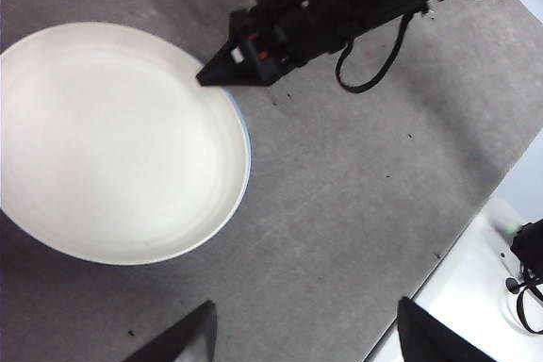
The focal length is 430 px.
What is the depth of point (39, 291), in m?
0.312
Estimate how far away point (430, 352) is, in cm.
9.4
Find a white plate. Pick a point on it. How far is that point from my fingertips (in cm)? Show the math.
Where the fingertips would meet: pixel (312, 311), depth ≈ 12.3 cm
White plate: pixel (126, 156), depth ≈ 34.2 cm
Ahead = object depth − fingertip depth = 34.2 − 12.3 = 21.9 cm
Right of the fingertips ≈ -14.6 cm
Down from the fingertips ≈ -7.1 cm
Straight-line distance = √(ahead² + right² + down²) = √(21.9² + (-14.6)² + (-7.1)²) = 27.3 cm
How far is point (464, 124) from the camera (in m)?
0.607
